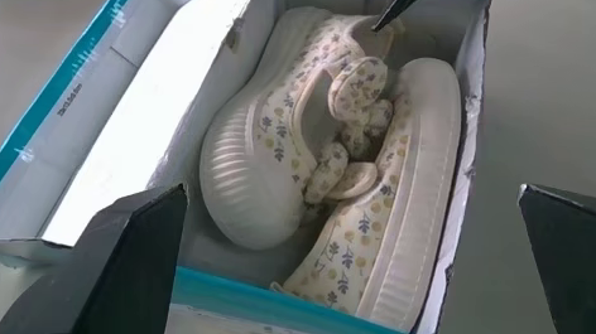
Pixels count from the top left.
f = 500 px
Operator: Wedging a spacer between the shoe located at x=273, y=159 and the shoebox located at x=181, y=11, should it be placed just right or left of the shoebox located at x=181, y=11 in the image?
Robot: right
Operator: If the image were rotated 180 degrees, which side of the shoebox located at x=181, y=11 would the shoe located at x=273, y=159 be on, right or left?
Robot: left
